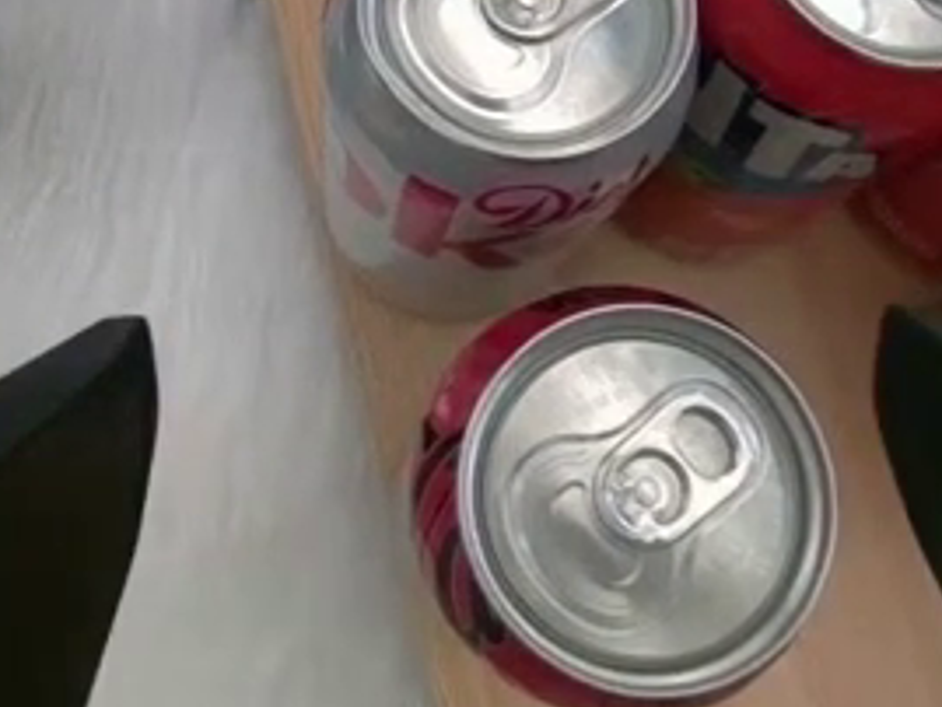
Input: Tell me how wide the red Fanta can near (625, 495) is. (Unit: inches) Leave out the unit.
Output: 2.4
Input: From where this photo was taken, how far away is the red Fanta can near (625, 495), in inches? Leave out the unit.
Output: 6.3
